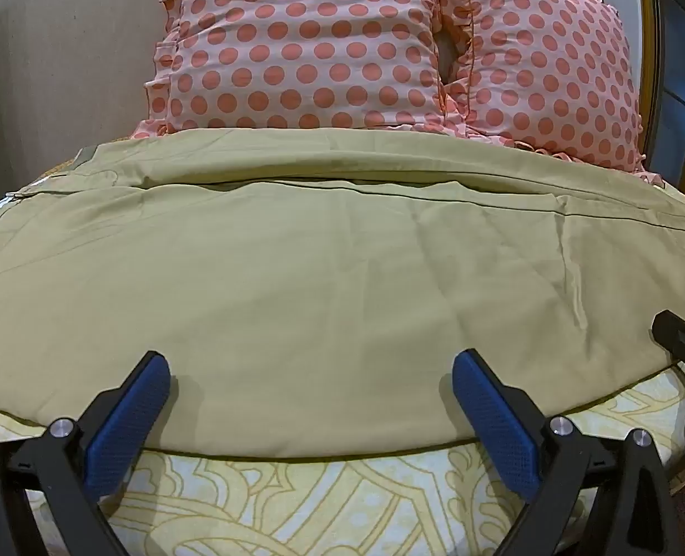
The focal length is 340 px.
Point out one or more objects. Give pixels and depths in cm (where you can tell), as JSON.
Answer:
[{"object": "wall", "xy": [53, 5]}, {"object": "bed", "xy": [313, 504], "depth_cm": 8.3}, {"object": "khaki cotton pants", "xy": [291, 254], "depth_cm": 18.0}]

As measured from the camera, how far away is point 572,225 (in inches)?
9.28

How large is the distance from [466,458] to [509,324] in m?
0.071

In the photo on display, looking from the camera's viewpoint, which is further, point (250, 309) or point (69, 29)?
point (69, 29)

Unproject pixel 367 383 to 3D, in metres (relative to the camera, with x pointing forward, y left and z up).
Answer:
(0.118, -0.009, -0.038)

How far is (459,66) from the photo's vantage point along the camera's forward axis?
493 mm

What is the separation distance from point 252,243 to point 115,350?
9.8 centimetres

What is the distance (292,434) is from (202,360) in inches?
1.84

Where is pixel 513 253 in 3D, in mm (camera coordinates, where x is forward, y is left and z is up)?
(189, -104, 14)

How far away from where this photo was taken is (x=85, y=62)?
43.7 centimetres

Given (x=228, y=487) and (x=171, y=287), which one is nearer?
(x=228, y=487)

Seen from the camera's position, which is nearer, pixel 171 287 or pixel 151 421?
pixel 151 421

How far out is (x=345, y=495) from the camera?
0.085m

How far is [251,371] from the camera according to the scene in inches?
4.71

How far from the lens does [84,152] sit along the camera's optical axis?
1.283 ft

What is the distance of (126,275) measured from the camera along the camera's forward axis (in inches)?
6.32

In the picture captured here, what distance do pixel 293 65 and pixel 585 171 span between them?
422mm

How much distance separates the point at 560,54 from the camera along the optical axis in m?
0.382
